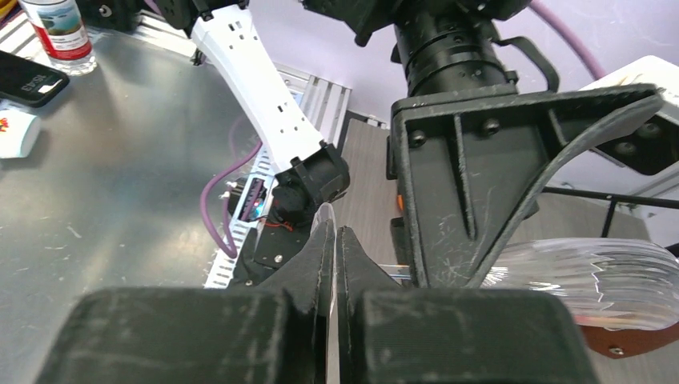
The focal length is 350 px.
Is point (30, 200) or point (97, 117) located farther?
point (97, 117)

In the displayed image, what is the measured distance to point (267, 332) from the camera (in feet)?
0.112

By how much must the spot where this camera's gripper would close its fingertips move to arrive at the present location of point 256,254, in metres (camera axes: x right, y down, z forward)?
(-0.118, 0.070, 0.344)

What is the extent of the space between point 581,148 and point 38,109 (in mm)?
685

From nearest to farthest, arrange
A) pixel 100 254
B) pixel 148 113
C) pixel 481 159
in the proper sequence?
pixel 481 159, pixel 100 254, pixel 148 113

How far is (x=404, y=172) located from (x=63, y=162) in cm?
55.3

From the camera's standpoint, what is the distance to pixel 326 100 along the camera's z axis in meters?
0.697

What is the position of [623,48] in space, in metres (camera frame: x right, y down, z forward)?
(0.455, -0.234, 0.552)

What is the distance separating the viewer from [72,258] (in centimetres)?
43.2

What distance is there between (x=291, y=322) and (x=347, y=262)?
0.199ft

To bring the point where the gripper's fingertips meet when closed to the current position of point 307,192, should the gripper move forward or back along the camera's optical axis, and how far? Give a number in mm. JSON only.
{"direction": "forward", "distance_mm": 272}

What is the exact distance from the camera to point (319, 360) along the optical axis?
0.064m

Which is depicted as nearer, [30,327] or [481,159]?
[481,159]

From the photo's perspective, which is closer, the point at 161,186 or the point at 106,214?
the point at 106,214

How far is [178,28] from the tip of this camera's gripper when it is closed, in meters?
0.367

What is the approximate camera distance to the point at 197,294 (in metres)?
0.034

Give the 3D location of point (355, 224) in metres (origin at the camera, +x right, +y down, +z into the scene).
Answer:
(0.022, 0.052, 0.573)

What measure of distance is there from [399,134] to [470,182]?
0.035 metres

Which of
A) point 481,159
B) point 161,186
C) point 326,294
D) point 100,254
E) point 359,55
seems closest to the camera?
point 326,294

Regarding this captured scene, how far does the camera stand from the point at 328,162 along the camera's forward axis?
44.3 centimetres

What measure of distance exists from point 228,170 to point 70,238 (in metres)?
0.223

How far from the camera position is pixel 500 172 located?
0.459 ft

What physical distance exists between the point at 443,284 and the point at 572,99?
0.087 metres

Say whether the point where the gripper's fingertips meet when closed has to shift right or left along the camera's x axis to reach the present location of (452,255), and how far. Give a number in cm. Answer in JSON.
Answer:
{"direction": "right", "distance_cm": 4.6}

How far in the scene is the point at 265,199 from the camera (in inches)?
21.59

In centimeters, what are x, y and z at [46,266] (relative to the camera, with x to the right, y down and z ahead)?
(-36.3, 9.1, 42.0)

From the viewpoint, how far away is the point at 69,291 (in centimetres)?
41.4
